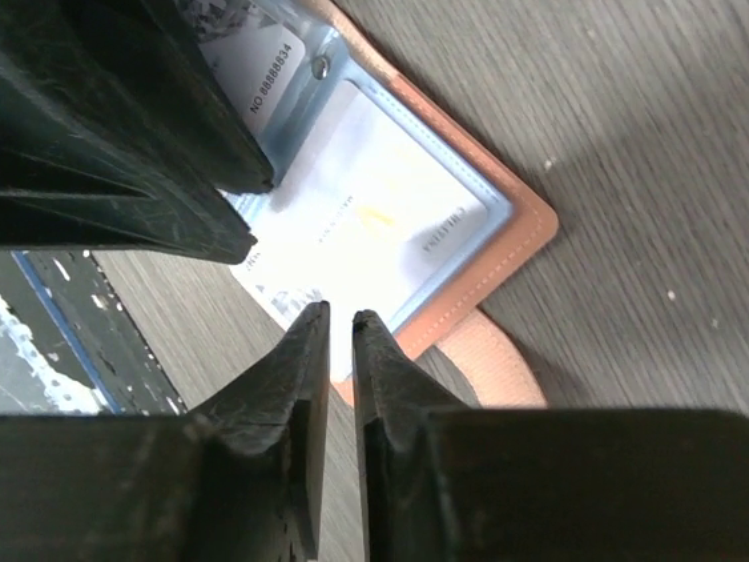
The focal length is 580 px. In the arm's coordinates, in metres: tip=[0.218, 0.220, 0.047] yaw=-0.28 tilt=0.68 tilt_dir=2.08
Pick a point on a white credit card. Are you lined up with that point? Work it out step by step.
White credit card: at (367, 219)
Going straight down, the gripper lands at: (387, 276)
Offset right in the image ≈ -0.006 m
Offset up in the image ≈ 0.017 m
Image right, in the arm's axes = (cos(yaw), sin(yaw)) = (cos(-0.28), sin(-0.28)) = (0.961, -0.276)
Image up, in the arm's axes = (-sin(yaw), cos(yaw)) = (0.276, 0.961)
Move = offset right · image right + offset up · image up = -0.006 · (0.961, -0.276) + 0.017 · (0.276, 0.961) = (-0.001, 0.018) m
Target = tip + move = (0.218, 0.220) + (-0.001, 0.018) = (0.217, 0.238) m
Distance to move = √((-0.001)² + 0.018²) = 0.018 m
Lined up (within 0.02 m)? 0.018 < 0.02, so yes
